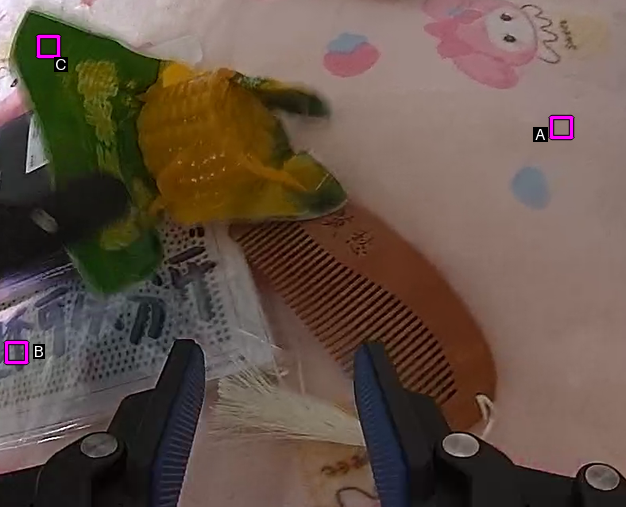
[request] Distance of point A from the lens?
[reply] around 7.6 inches
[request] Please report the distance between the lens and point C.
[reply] around 5.6 inches
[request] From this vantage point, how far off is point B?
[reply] around 7.4 inches
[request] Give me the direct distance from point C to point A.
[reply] around 8.2 inches
